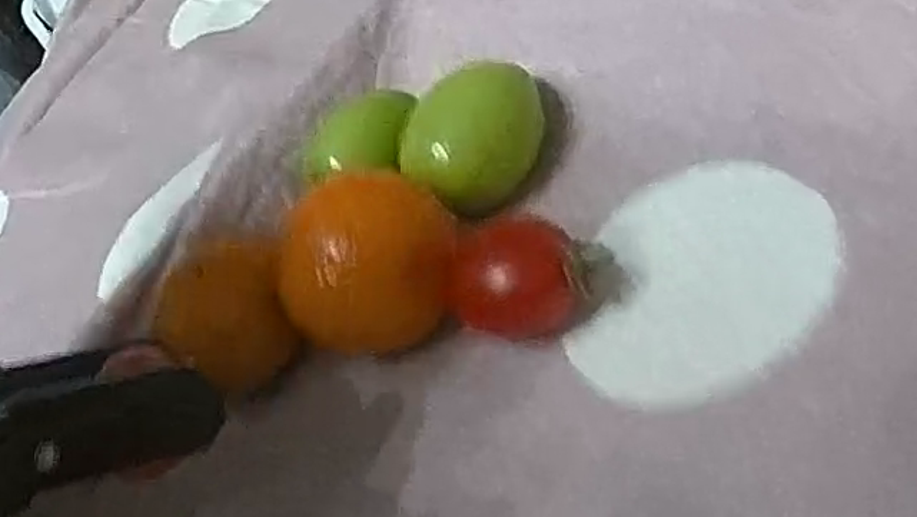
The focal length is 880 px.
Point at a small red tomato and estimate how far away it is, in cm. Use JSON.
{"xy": [517, 284], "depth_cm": 19.6}
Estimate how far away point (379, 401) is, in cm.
21.6
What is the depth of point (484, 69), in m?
0.234
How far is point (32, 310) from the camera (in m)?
0.302
